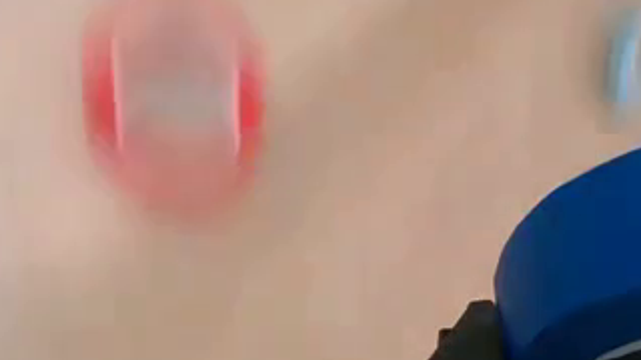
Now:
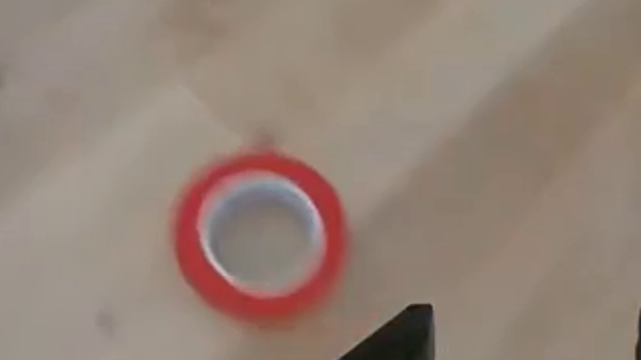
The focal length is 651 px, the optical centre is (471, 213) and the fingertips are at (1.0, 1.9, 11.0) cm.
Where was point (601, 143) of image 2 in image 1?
[507, 41]
